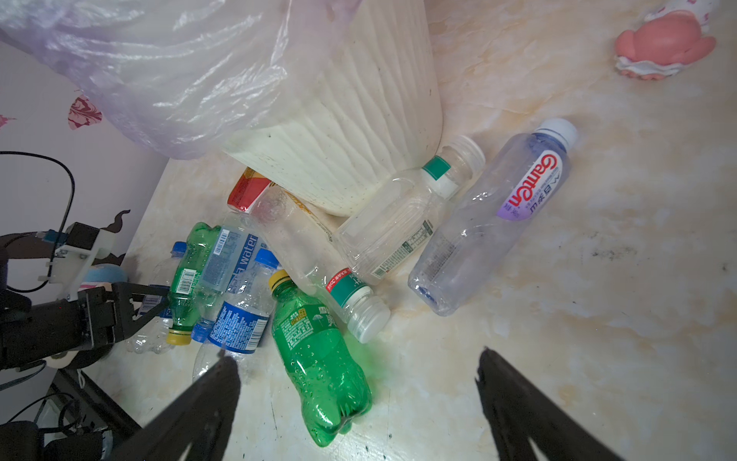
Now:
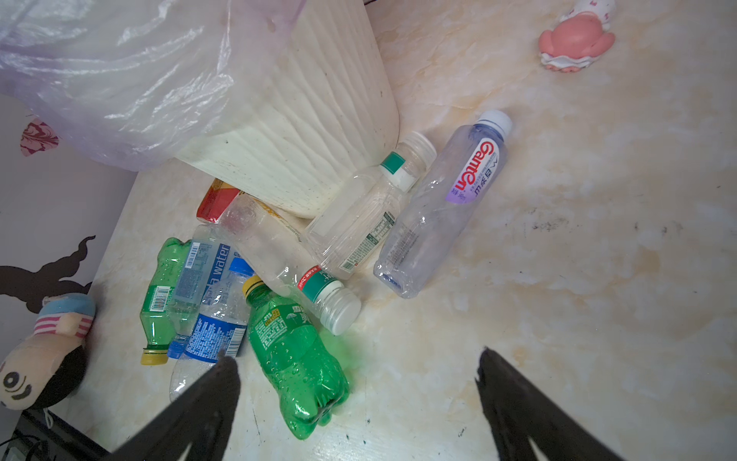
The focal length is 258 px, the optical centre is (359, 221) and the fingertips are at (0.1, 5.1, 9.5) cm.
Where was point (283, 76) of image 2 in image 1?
[336, 70]
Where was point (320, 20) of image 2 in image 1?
[381, 9]
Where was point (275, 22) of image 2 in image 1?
[335, 10]
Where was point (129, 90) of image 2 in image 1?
[180, 78]
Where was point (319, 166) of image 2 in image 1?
[358, 165]
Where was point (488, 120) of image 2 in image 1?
[551, 129]
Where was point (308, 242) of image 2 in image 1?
[340, 242]
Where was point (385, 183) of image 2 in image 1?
[423, 188]
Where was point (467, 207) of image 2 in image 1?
[519, 225]
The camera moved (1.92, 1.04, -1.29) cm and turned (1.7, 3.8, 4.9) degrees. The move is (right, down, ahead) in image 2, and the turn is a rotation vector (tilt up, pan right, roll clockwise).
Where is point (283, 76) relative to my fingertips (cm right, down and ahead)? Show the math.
Same point in image 1: (336, 70)
Lens distortion: small
Without the rotation = (336, 70) rotated by (-1.7, -3.8, -4.9) degrees = (307, 82)
Disparity in x = 307 - 283 = 24 px
Pixels from centre = 307 - 359 = -52 px
Depth = (focal length × move right - pixels from centre × move ahead) / disparity = (258 × 1.92 - (-52) × (-1.29)) / 24 = (495.36 - 67.08) / 24 = 428.28 / 24 = 17.8 cm
Right of the camera ≈ -5.2 cm
Down from the camera ≈ -9.3 cm
From the fingertips = (right, down, depth) - fingertips = (-5.2, -9.3, 17.8) - (0.1, 5.1, 9.5) = (-5.3, -14.4, 8.3) cm
Is that point where the fingertips would close? no
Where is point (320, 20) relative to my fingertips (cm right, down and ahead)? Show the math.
Same point in image 1: (381, 9)
Lens distortion: small
Without the rotation = (381, 9) rotated by (-1.7, -3.8, -4.9) degrees = (346, 21)
Disparity in x = 346 - 320 = 26 px
Pixels from centre = 346 - 359 = -13 px
Depth = (focal length × move right - pixels from centre × move ahead) / disparity = (258 × 1.92 - (-13) × (-1.29)) / 26 = (495.36 - 16.77) / 26 = 478.59 / 26 = 18.4 cm
Right of the camera ≈ -2.8 cm
Down from the camera ≈ -13.4 cm
From the fingertips = (right, down, depth) - fingertips = (-2.8, -13.4, 18.4) - (0.1, 5.1, 9.5) = (-2.9, -18.5, 8.9) cm
Is that point where the fingertips would close? no
